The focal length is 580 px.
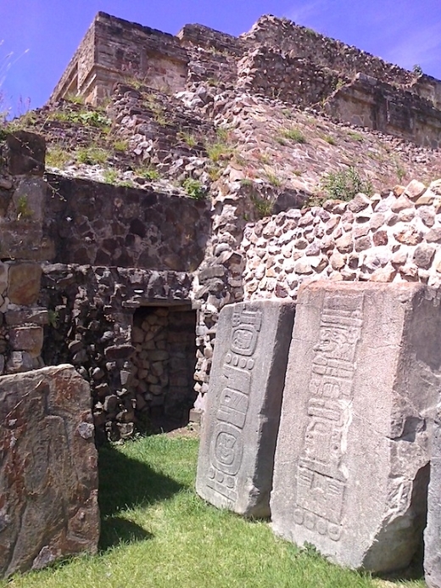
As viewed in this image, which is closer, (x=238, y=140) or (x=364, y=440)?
(x=364, y=440)

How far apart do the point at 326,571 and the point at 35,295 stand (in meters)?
2.70

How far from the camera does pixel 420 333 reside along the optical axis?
3.42 metres

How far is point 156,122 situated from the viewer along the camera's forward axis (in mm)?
9773

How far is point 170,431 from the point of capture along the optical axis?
7.54 meters

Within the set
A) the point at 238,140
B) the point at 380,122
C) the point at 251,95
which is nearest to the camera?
the point at 238,140

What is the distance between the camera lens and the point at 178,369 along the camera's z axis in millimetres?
8211

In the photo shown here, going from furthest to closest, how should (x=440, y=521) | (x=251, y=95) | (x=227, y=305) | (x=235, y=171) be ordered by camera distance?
(x=251, y=95) > (x=235, y=171) > (x=227, y=305) > (x=440, y=521)

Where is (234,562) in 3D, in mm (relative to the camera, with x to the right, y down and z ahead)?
(84, 1616, 3500)

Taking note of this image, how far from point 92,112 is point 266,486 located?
27.3 ft

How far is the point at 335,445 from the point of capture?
3.61 m

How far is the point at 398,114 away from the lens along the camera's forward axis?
606 inches

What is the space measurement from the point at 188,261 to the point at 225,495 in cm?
406

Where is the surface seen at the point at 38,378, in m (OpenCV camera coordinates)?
(-1.14, 0.53, 3.64)

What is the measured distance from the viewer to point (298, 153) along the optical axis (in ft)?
32.0

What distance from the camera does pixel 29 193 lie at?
14.0 feet

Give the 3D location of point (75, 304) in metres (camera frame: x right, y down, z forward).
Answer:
(-1.71, 0.12, 6.83)

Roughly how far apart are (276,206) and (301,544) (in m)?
4.88

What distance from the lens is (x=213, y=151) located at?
921 centimetres

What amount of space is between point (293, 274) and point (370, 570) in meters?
3.61

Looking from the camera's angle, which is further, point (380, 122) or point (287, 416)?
point (380, 122)

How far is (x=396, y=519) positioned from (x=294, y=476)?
2.58 feet
